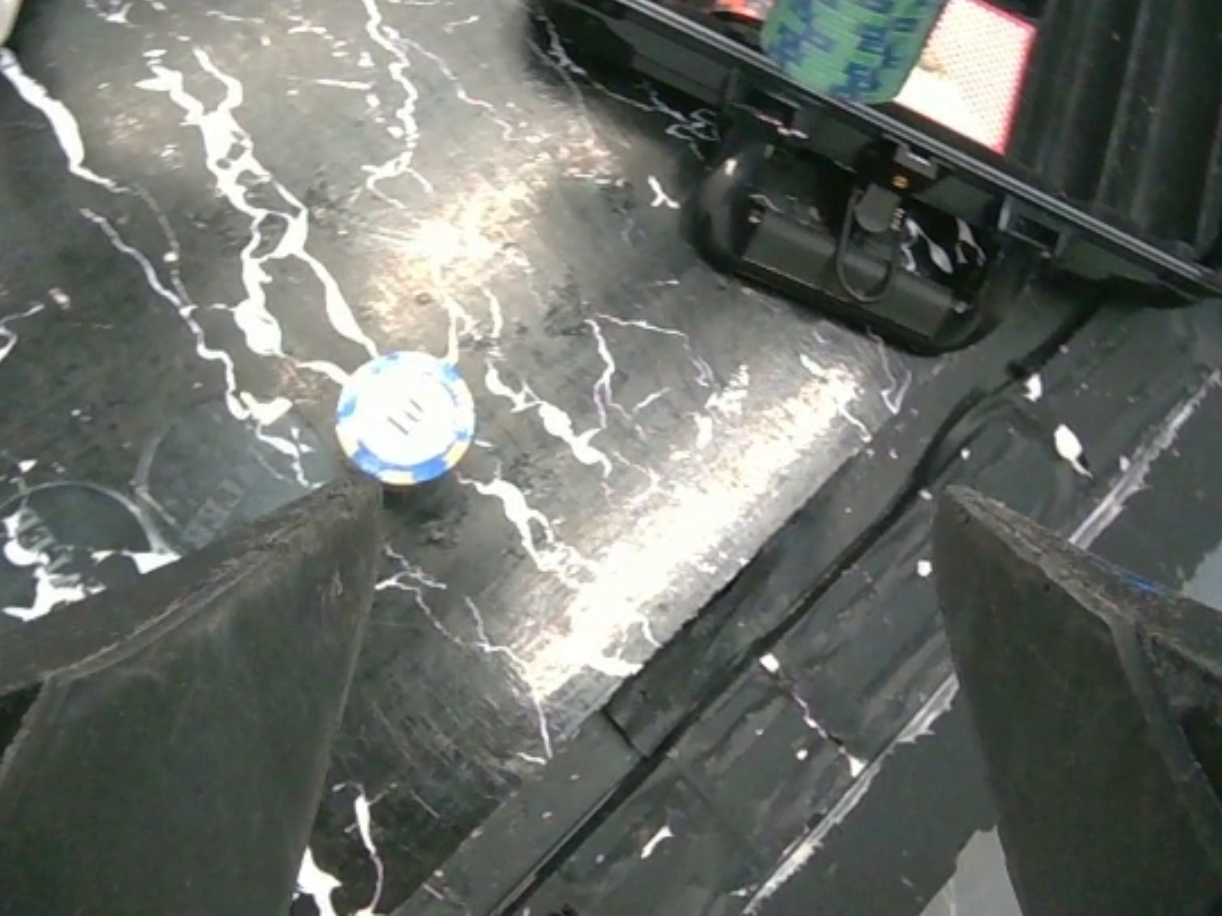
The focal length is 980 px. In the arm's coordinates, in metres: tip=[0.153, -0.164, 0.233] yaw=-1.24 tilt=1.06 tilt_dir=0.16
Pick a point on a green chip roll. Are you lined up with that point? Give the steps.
Green chip roll: pixel (849, 26)
Where the gripper would land if it went straight down: (482, 523)
Offset right in the image ≈ 0.060 m
Offset up in the image ≈ 0.112 m
Image right, in the arm's axes = (cos(yaw), sin(yaw)) = (cos(-1.24), sin(-1.24)) = (0.325, -0.946)
Image up, in the arm's axes = (-sin(yaw), cos(yaw)) = (0.946, 0.325)
Move = offset right * image right + offset up * image up = 0.060 * (0.325, -0.946) + 0.112 * (0.946, 0.325) = (0.125, -0.020) m
Target = tip + move = (0.153, -0.164) + (0.125, -0.020) = (0.278, -0.184) m
Length of the move = sqrt(0.125^2 + (-0.020)^2) = 0.127 m
Lined up (within 0.02 m)? 0.127 >= 0.02, so no
